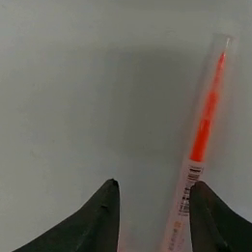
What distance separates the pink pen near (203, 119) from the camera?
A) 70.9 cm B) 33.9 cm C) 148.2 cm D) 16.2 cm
D
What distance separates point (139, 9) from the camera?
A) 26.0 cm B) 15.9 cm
B
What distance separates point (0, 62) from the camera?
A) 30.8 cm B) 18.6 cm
B
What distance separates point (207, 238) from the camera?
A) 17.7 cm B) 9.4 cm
B
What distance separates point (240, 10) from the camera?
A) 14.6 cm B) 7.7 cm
A
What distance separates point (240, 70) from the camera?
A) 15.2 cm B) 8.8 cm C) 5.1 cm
A
